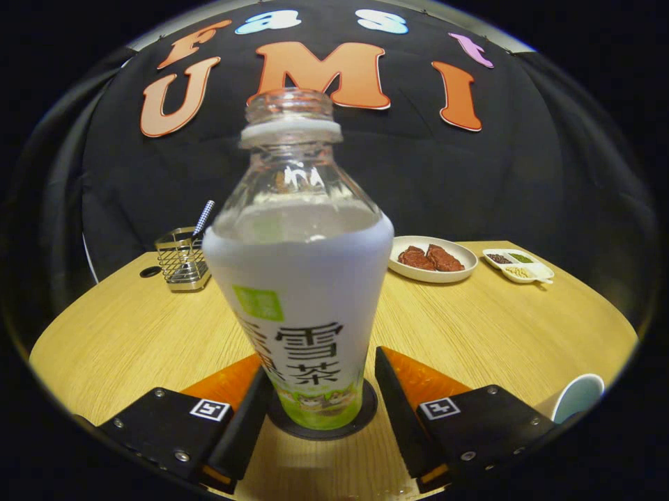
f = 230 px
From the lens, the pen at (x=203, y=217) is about 0.373 m away.
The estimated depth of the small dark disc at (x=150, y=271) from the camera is 0.364 m.
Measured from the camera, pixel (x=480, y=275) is 0.345 m away.
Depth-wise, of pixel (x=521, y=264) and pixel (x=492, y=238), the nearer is pixel (x=521, y=264).
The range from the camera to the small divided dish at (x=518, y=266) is 0.354 m.
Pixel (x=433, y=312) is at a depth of 0.259 m.
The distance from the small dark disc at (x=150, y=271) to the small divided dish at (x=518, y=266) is 0.763 m.
